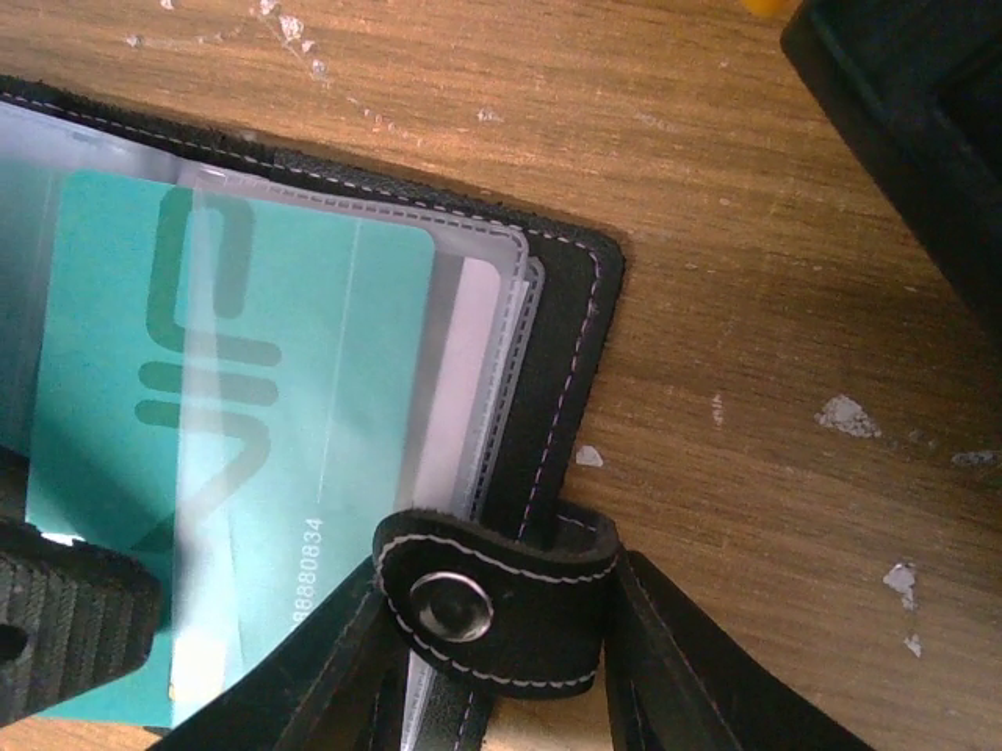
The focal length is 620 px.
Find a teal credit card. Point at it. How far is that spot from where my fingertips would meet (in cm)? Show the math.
Where the fingertips would meet: pixel (506, 588), depth ≈ 9.6 cm
Teal credit card: pixel (230, 344), depth ≈ 9.2 cm
Ahead = object depth − fingertip depth = 9.2 − 9.6 = -0.4 cm
Right of the fingertips ≈ -4.2 cm
Down from the fingertips ≈ -3.8 cm
Distance = √(ahead² + right² + down²) = √((-0.4)² + (-4.2)² + (-3.8)²) = 5.7 cm
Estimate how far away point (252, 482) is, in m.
0.095
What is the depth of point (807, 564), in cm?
9.3
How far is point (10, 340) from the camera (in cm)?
9.9
